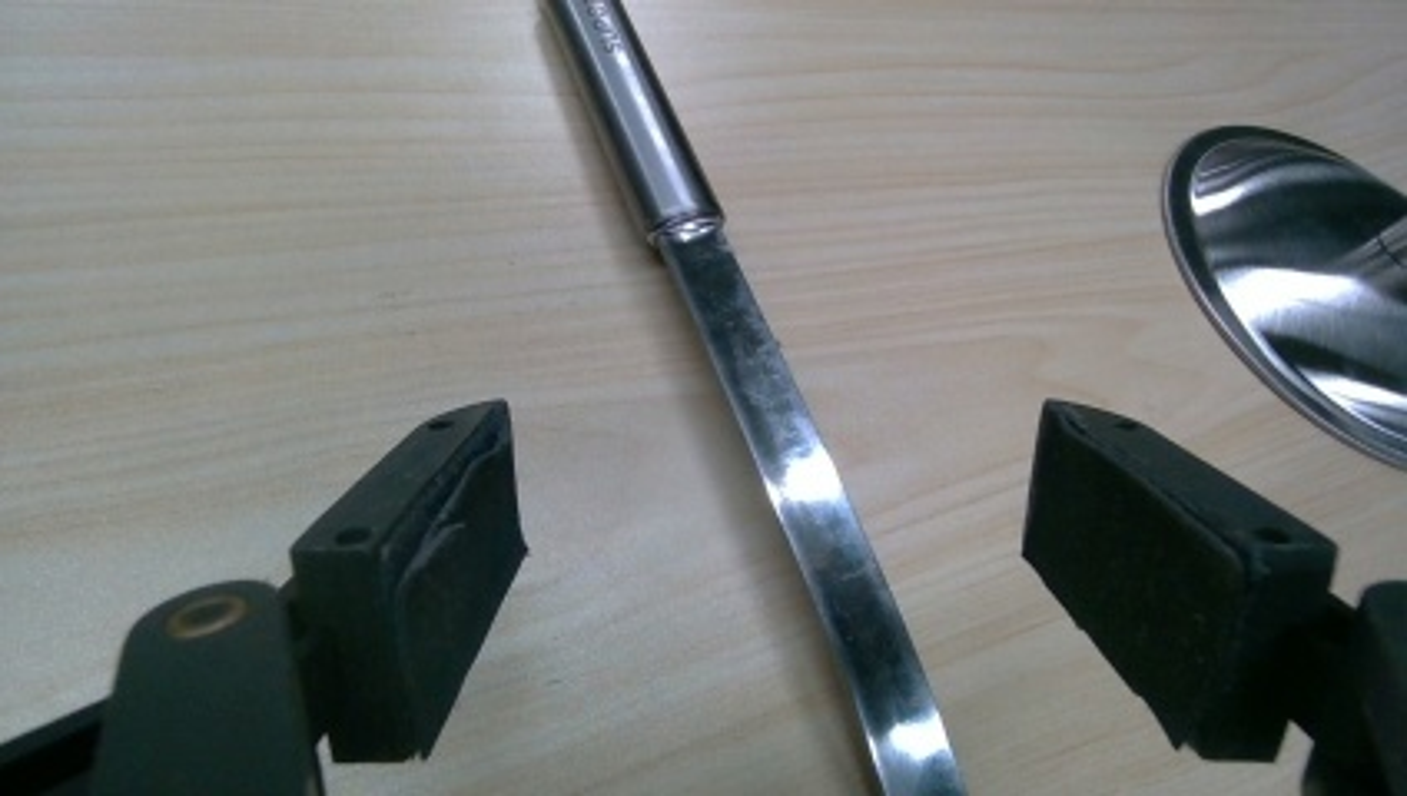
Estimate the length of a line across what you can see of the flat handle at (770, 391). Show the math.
True size ≈ 1.7 cm
Endpoints: (731, 408), (795, 381)
Size in pixels = √((795 − 731)² + (408 − 381)²) = 69 px
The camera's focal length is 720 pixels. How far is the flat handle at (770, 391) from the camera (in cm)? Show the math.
Distance from the camera = focal length × true size / size in pixels = 720 × 1.7 / 69 = 17.7 cm
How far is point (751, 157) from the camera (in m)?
0.21
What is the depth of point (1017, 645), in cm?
16.3
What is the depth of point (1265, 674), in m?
0.07
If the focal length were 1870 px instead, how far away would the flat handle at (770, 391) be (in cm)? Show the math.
Distance from the camera = focal length × true size / size in pixels = 1870 × 1.7 / 69 = 46.1 cm
